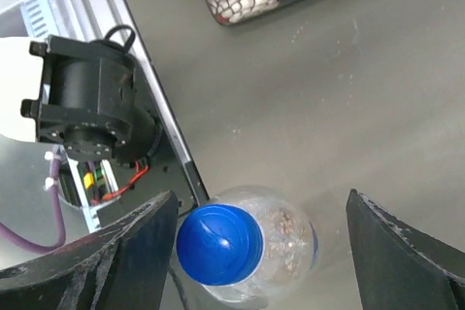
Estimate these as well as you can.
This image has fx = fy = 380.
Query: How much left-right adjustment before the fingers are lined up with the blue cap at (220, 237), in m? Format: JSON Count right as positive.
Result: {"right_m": -0.015}
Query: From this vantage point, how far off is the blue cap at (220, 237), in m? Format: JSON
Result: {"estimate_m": 0.137}
